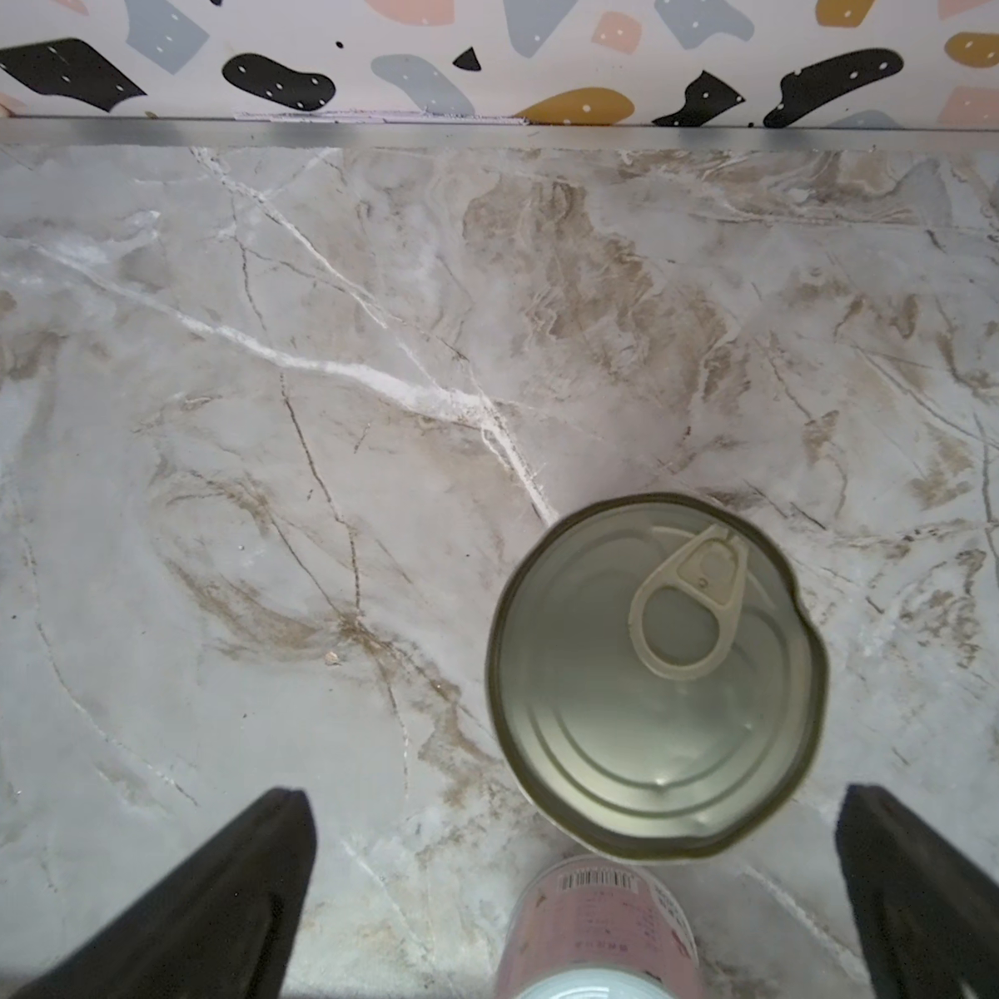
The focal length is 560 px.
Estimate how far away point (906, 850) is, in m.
0.079
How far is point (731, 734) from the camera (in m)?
0.121
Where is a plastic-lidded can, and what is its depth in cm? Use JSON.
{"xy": [598, 938], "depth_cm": 16.7}
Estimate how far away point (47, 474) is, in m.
0.245
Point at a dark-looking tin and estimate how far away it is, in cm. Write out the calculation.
Pixel: (653, 663)
Edges: (500, 743), (805, 615)
Size in pixels = √((805 - 500)² + (743 - 615)²) = 331 px
Actual size ≈ 7.2 cm
Distance from the camera = focal length × actual size / size in pixels = 560 × 7.2 / 331 = 12.2 cm
